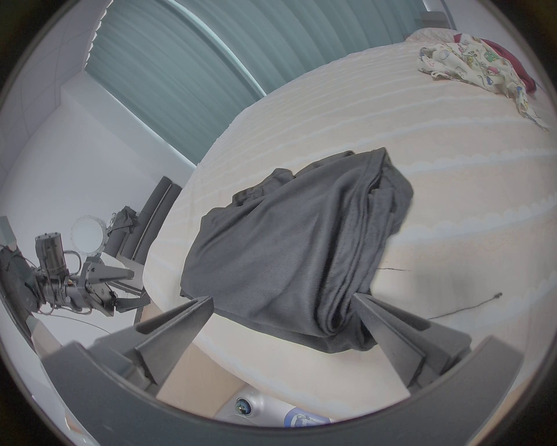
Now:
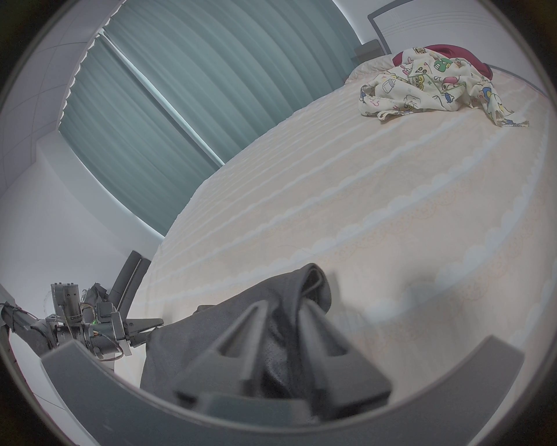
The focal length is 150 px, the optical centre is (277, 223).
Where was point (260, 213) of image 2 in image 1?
[325, 120]
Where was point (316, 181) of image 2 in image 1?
[376, 103]
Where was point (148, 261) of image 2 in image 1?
[178, 187]
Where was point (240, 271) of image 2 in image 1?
[310, 152]
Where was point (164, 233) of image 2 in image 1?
[197, 161]
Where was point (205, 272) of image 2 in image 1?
[269, 160]
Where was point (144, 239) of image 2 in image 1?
[176, 167]
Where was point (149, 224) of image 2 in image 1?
[181, 153]
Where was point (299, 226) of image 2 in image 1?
[362, 125]
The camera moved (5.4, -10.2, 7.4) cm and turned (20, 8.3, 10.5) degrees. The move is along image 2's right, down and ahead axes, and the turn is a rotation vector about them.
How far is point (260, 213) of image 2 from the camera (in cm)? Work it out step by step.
Match in image 1: (325, 120)
Lens distortion: too large to triangulate
Depth by eye ≈ 26.4 cm
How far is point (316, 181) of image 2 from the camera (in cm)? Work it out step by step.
Match in image 1: (376, 103)
Lens distortion: too large to triangulate
Depth by eye ≈ 22.6 cm
